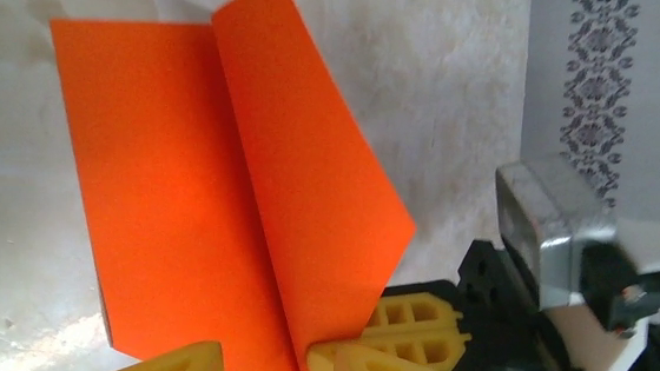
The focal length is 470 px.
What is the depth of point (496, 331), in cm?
18.1
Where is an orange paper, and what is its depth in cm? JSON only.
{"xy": [250, 223], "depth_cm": 18.4}
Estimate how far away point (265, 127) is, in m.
0.144
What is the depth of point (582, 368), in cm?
17.2
